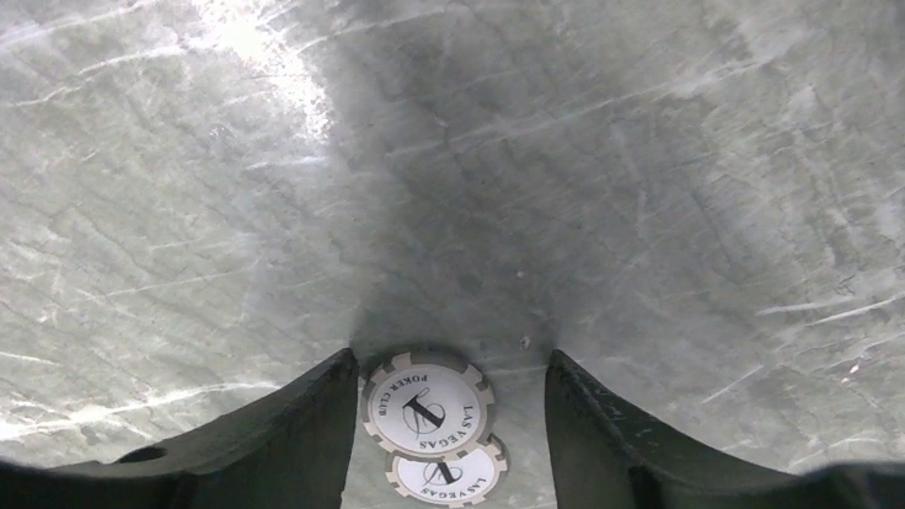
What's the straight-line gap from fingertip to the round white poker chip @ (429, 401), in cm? 1.6 centimetres.
